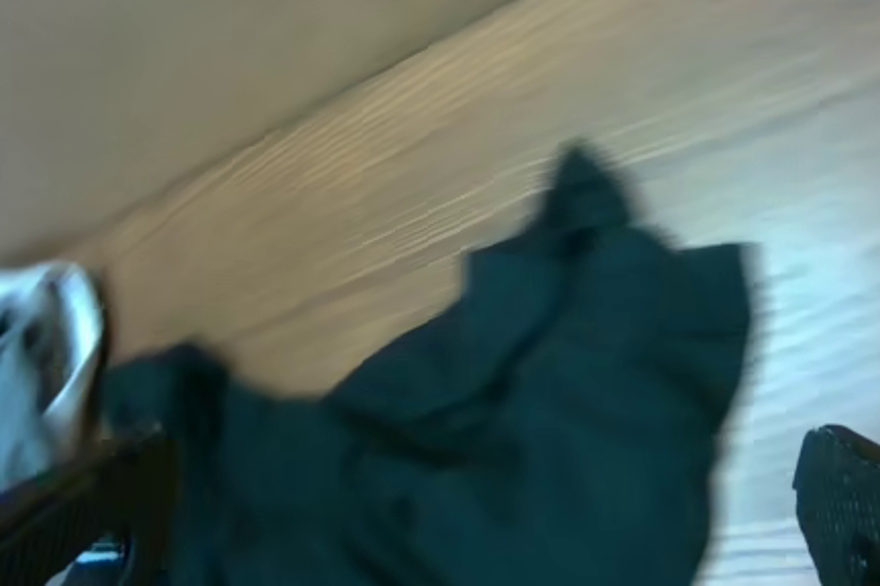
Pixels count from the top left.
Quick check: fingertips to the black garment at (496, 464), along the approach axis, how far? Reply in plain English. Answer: The forward offset of the black garment at (496, 464) from the gripper's fingertips along the approach axis is 22.2 cm.
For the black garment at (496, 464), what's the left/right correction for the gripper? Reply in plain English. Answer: The left/right gap between the gripper fingers and the black garment at (496, 464) measures 0.4 cm to the right.
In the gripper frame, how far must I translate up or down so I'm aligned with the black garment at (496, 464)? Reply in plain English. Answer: In the eye-in-hand camera, the up/down gap between the gripper's aim and the black garment at (496, 464) is 22.4 cm down.
